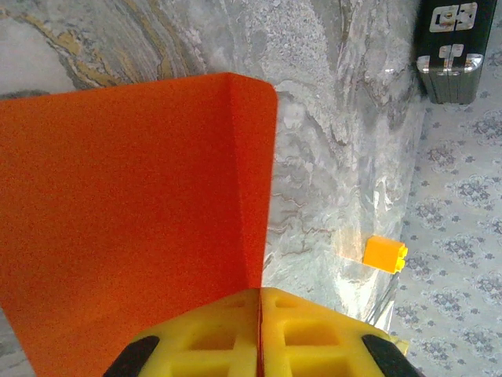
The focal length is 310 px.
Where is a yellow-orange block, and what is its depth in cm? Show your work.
Location: (384, 253)
Endpoints: (366, 249), (403, 259)
Size in the image = √((403 - 366)² + (259 - 249)²) = 38 px
True size ≈ 4.4 cm
Distance from the camera = focal length · true size / size in the image = 310 · 4.4 / 38 = 35.9 cm
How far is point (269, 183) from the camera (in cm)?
16.5
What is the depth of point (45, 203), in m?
0.08
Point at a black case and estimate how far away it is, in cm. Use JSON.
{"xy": [453, 27], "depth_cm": 33.2}
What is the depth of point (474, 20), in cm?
32.2
